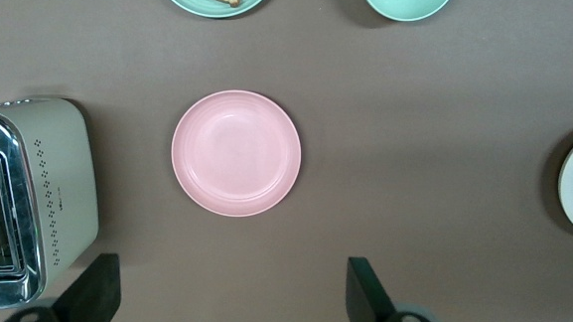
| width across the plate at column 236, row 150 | 0.198 m |
